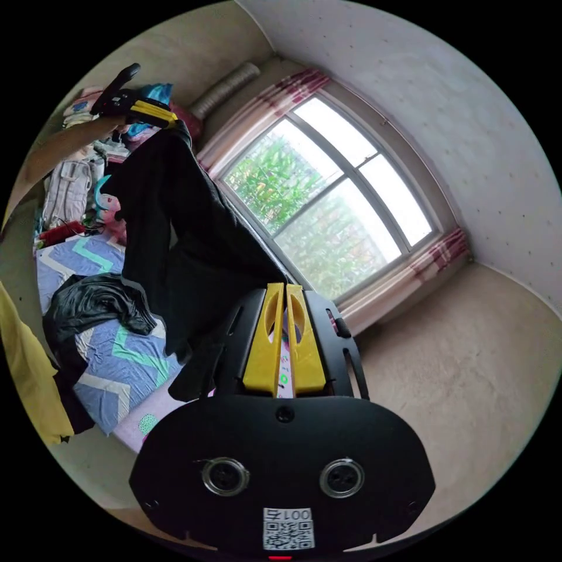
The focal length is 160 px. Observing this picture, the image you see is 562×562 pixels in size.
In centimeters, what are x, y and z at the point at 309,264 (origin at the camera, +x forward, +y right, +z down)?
(205.8, 33.1, -27.9)

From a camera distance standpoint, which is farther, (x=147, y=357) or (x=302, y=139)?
(x=302, y=139)

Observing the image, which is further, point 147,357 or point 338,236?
point 338,236

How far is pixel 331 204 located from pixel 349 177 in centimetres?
39.2

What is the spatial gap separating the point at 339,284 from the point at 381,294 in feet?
1.892

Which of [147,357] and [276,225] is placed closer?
[147,357]

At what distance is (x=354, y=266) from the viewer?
75.22 inches

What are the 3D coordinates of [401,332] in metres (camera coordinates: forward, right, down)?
(1.556, 1.353, 0.518)

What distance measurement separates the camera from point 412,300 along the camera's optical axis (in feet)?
5.452

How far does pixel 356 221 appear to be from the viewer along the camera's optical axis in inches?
68.27

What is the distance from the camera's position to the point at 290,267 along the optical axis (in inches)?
79.18

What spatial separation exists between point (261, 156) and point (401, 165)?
1726 millimetres

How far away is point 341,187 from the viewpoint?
1.643m

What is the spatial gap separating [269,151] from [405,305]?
2630 millimetres

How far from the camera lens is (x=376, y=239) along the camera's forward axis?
67.84 inches

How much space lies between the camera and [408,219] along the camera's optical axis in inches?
58.12

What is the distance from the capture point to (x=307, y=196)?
5.884 feet

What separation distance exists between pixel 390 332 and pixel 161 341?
2.185 m

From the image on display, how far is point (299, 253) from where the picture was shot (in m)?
2.042

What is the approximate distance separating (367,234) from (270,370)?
6.766 feet

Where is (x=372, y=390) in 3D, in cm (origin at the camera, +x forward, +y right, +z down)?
(127.7, 87.2, 100.4)
